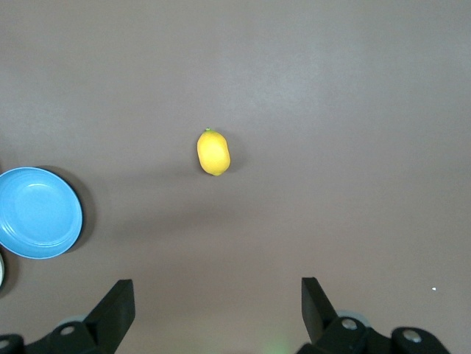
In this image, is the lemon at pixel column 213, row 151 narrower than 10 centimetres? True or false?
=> true
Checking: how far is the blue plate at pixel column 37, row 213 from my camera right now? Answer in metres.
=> 0.599 metres
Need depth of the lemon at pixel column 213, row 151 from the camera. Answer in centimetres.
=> 53.4 centimetres
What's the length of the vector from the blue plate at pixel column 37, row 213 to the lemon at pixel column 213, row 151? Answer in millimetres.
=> 405 millimetres
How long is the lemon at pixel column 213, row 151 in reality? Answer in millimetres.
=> 95 millimetres
